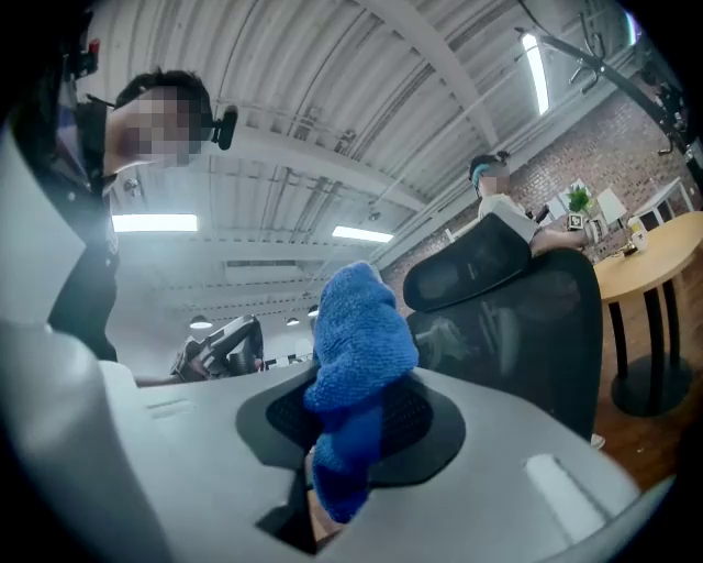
Input: Work out which of point (x=276, y=231) and point (x=224, y=197) is closer to the camera.
Output: Point (x=224, y=197) is closer to the camera.
Input: camera-to-point (x=275, y=255) minus camera-to-point (x=315, y=206)? No need to be exact.
Output: Just about 0.3 m.
Input: Is point (x=312, y=154) or point (x=230, y=245) the nearer one?
Output: Point (x=312, y=154), it seems.
Input: What's the length of the vector from point (x=312, y=154) to point (x=276, y=231)? No need to be exact.
Output: 1.4 m or so.
Input: How far does point (x=501, y=291) lie from the point of view of this shot? No need to be exact.
Output: Maybe 0.3 m.
Input: How far is point (x=501, y=291) to point (x=275, y=255)? No need to be exact.
Output: approx 2.7 m
